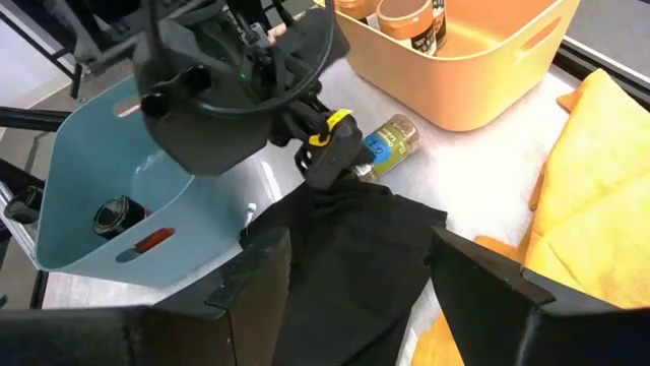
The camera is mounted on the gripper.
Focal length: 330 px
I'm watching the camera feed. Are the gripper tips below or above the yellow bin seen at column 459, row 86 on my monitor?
below

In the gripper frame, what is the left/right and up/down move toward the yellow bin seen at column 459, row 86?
right: 10.5 centimetres; up: 3.3 centimetres

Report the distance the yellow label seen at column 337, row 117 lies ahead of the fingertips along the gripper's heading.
roughly 14.6 centimetres

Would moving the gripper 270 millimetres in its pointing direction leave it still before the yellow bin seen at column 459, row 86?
no

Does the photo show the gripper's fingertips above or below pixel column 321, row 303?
above

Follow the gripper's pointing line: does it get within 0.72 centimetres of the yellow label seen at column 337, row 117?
no

